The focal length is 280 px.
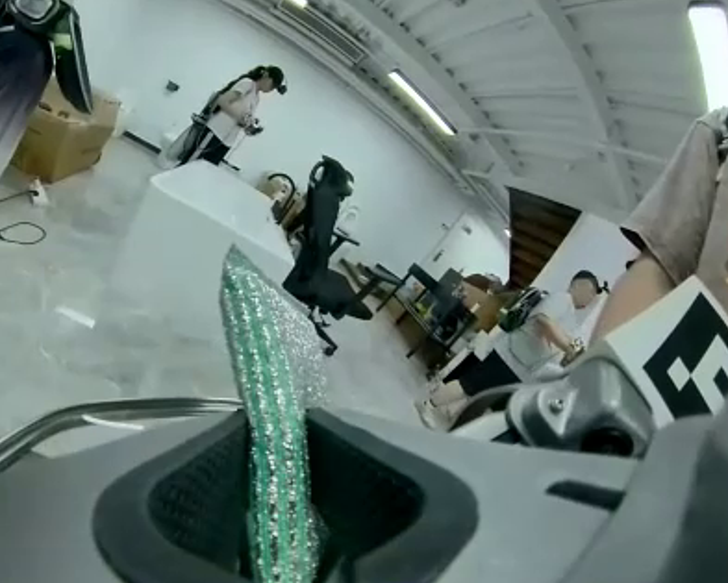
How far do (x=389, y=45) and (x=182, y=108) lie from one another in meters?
3.037

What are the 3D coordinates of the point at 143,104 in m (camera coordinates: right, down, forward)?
(-3.035, -2.813, 2.712)

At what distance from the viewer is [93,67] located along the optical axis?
198.7 cm

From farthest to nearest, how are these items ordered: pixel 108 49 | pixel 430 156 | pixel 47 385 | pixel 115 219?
pixel 430 156 > pixel 108 49 > pixel 115 219 > pixel 47 385

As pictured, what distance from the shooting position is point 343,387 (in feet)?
6.163

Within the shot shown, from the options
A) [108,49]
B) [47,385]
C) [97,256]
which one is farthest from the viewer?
[108,49]

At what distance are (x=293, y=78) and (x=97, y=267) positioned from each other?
13.279 feet

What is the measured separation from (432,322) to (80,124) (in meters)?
4.000

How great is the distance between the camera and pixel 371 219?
5.061m

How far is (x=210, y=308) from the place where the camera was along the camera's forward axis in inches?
47.02

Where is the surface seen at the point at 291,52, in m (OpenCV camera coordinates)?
(-0.848, -3.611, 3.302)

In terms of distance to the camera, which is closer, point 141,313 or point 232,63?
point 141,313

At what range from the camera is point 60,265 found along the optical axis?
77.8 centimetres

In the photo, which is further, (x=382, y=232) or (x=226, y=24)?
(x=382, y=232)

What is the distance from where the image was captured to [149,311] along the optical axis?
1059 millimetres

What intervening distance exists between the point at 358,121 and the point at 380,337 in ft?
11.255

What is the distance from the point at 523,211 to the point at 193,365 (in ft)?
17.015

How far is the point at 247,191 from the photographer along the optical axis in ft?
6.333

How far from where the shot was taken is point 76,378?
23.07 inches

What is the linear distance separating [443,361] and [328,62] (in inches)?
174.22

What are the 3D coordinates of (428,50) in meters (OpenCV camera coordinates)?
(0.917, -2.679, 2.663)

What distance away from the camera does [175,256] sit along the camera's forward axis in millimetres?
1022

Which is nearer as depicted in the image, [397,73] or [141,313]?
[141,313]
